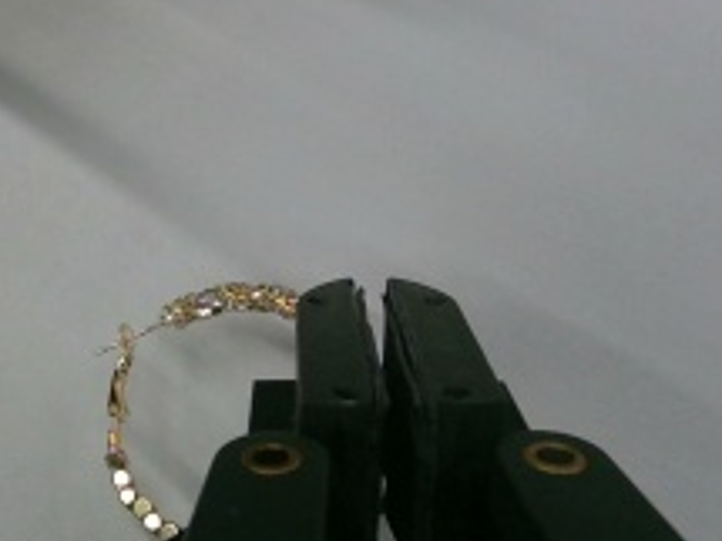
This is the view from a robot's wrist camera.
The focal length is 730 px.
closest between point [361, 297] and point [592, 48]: Point [361, 297].
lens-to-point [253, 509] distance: 2.4 in.
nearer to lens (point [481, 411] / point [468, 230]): Point [481, 411].
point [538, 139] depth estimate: 5.7 in.
